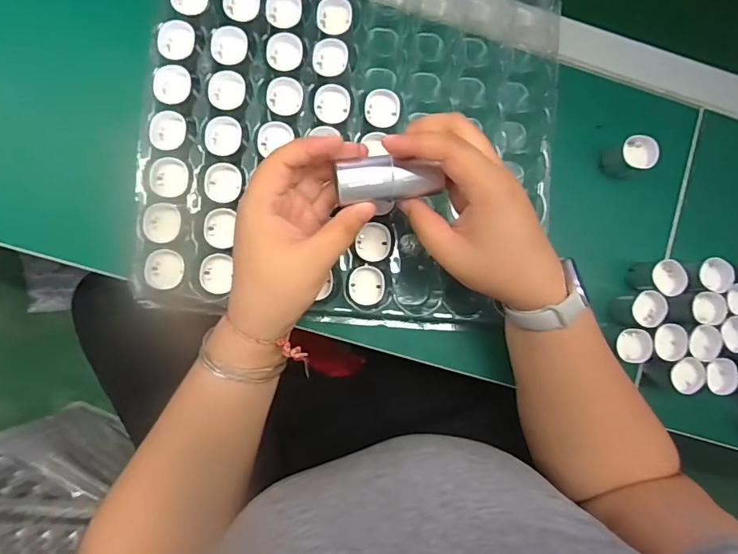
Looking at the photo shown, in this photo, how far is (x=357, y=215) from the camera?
1.034ft

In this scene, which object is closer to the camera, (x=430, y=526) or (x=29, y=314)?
(x=430, y=526)

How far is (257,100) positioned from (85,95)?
333 mm

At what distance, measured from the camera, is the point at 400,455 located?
0.329 m

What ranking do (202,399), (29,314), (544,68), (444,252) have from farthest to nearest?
(29,314), (544,68), (202,399), (444,252)

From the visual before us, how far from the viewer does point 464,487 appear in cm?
29.3

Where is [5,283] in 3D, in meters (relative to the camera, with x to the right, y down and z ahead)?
(-0.796, 0.013, 1.040)

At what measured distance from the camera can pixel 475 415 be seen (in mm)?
453

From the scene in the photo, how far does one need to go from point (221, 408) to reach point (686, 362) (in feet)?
1.256

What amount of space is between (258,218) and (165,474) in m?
0.206

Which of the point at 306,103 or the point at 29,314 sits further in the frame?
the point at 29,314

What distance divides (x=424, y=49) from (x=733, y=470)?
533 mm

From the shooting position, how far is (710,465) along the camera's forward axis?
20.37 inches

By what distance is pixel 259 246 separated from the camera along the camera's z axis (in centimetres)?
30.4

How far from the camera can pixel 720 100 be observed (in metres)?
0.502

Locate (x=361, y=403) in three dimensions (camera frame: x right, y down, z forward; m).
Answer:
(-0.009, 0.141, 0.529)

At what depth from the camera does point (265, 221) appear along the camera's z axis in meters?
0.301

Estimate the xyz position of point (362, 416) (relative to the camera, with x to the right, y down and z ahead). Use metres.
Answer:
(-0.007, 0.155, 0.528)

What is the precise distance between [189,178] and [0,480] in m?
0.782

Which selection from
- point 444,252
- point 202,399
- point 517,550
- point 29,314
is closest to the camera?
point 517,550

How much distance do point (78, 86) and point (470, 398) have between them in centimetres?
57.2

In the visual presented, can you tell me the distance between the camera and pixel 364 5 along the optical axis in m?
0.388

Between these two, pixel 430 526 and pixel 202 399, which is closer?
pixel 430 526
